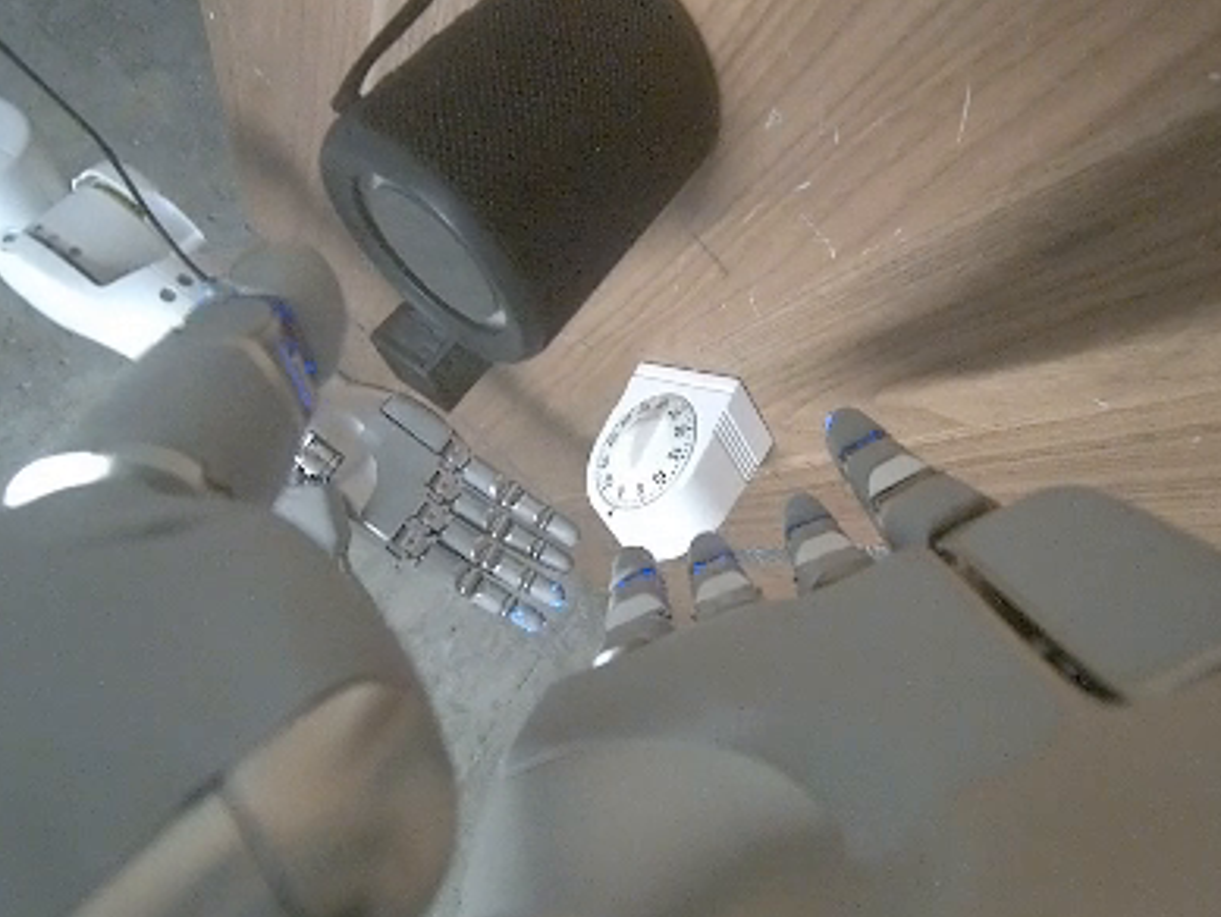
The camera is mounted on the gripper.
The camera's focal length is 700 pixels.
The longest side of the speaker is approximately 0.121 meters.
